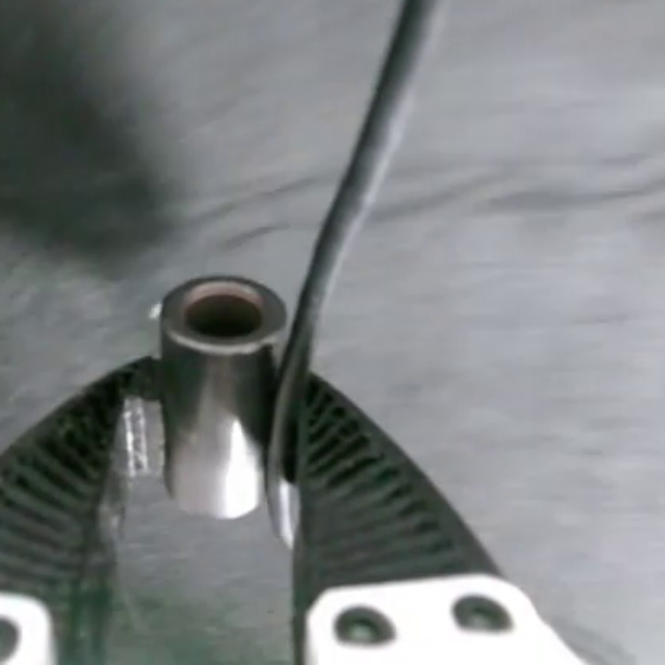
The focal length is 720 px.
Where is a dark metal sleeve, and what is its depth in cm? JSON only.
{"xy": [219, 404], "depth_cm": 11.0}
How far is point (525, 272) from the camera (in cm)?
14.6
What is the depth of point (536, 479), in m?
0.179
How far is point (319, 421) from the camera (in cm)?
11.0
